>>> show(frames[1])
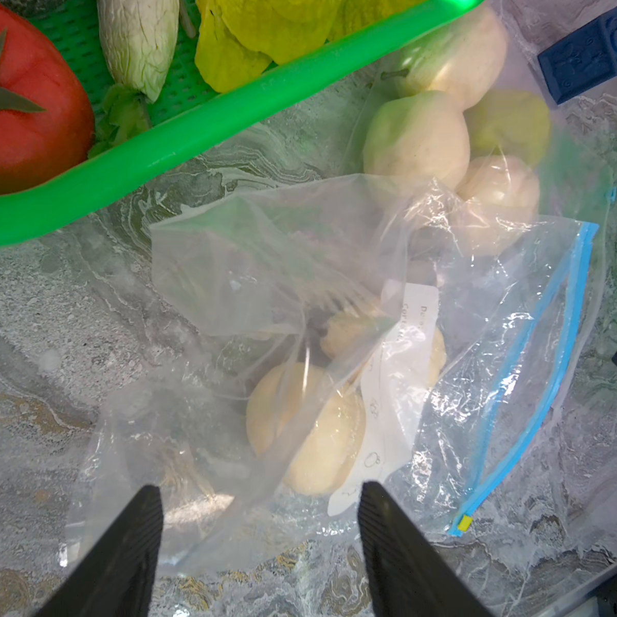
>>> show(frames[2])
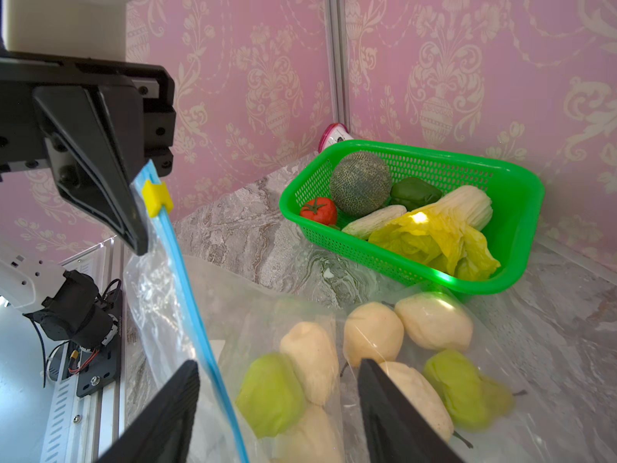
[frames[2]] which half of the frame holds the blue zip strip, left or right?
left
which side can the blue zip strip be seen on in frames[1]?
right
